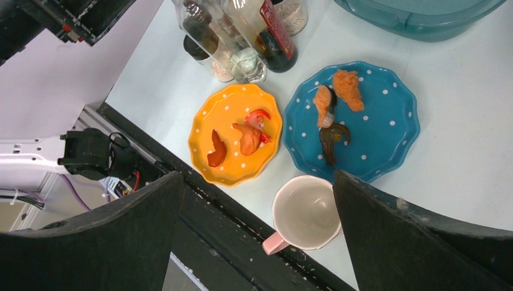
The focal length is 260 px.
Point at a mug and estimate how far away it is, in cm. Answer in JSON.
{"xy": [305, 214], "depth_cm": 37.1}
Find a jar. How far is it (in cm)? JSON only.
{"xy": [298, 20], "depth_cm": 47.9}
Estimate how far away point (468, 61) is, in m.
0.360
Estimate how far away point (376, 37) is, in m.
0.427
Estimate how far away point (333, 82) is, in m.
0.400
